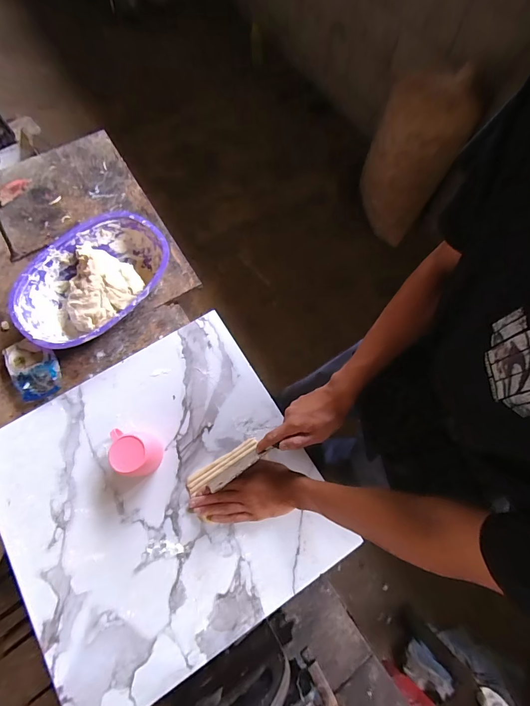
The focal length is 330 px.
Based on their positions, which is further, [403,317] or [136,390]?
[136,390]

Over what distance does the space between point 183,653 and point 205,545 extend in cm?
14.5

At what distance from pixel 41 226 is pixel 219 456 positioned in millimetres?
657

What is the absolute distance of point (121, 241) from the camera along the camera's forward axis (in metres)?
0.71

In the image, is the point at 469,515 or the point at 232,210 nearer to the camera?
the point at 469,515

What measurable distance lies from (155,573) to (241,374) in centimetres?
35.1

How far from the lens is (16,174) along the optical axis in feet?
2.61

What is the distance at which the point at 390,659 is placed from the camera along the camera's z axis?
112.2cm

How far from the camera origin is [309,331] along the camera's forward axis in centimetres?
159.2

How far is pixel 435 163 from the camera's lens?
4.528 feet

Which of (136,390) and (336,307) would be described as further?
(336,307)

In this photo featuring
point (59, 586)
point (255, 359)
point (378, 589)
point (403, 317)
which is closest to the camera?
point (403, 317)

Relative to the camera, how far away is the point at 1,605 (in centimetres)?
83.7

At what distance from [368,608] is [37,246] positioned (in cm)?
152.0

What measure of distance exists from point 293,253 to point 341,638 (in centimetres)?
166.8

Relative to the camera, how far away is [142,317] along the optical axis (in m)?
0.68

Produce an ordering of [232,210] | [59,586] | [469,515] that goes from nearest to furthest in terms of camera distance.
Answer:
[469,515] < [59,586] < [232,210]

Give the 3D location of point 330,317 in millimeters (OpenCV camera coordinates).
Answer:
(310, -168, 1589)

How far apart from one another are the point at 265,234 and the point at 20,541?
165.1cm

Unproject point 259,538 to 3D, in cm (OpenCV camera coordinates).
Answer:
(-0.9, 30.3, 54.5)

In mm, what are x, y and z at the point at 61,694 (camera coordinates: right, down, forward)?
(-294, 494, 482)

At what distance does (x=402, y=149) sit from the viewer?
4.433 feet

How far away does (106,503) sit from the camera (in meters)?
0.56
